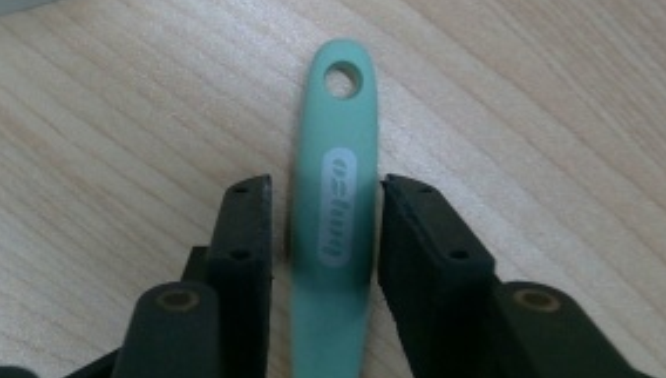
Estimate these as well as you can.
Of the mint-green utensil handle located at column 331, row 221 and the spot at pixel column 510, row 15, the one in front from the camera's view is the mint-green utensil handle located at column 331, row 221.
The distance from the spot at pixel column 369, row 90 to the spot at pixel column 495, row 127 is 3.1 centimeters.
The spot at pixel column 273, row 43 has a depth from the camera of 11.0 centimeters.
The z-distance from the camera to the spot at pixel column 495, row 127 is 11.9 centimeters.
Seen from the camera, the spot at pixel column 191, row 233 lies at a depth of 11.1 centimeters.
